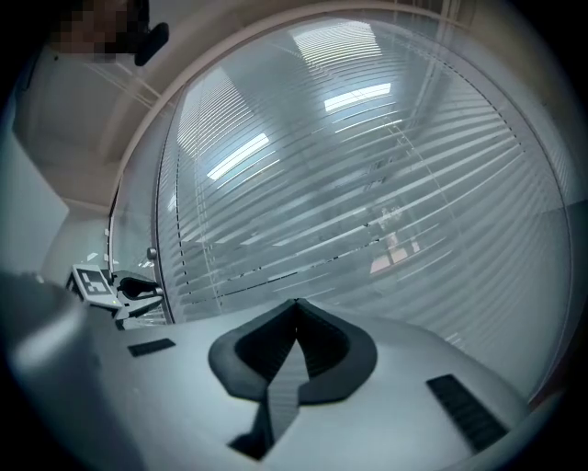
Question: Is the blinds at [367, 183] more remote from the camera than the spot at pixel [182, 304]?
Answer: nope

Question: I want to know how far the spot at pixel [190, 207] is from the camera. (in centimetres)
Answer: 26.7

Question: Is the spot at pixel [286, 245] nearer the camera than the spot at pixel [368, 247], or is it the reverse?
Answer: spot at pixel [368, 247]

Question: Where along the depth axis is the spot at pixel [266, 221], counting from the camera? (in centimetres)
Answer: 20.2

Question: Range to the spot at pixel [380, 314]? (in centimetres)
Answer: 14.1

